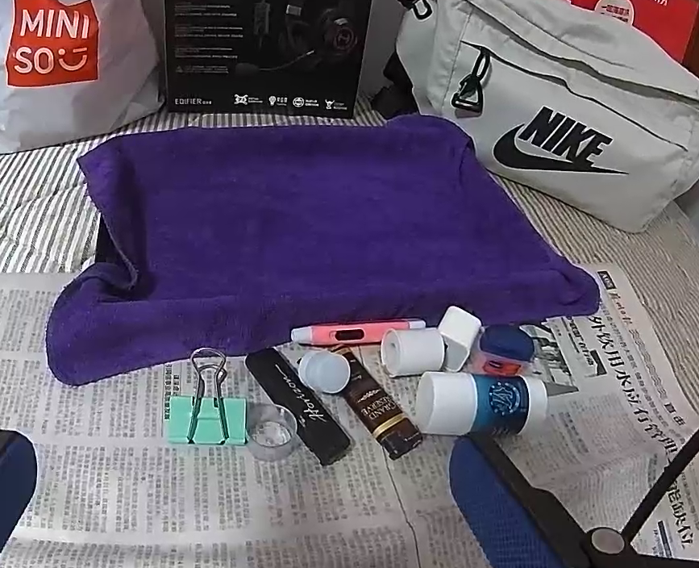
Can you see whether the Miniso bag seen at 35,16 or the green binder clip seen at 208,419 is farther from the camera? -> Miniso bag
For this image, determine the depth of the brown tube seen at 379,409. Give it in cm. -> 27.7
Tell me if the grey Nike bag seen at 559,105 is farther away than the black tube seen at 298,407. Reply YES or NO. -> YES.
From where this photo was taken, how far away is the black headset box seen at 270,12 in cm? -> 44.1
